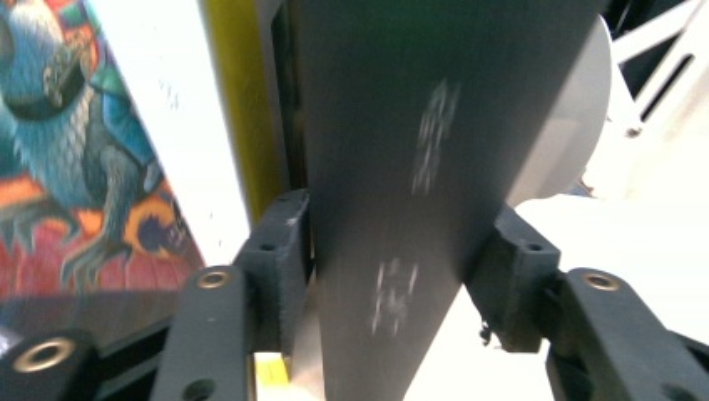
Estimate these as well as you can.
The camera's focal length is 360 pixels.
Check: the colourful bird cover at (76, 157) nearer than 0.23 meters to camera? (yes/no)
Yes.

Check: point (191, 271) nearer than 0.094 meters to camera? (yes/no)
No.

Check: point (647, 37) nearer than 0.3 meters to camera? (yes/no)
Yes.

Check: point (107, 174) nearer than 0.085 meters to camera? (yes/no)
No.

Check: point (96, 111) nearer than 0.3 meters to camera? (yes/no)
Yes.

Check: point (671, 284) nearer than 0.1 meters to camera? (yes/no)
No.

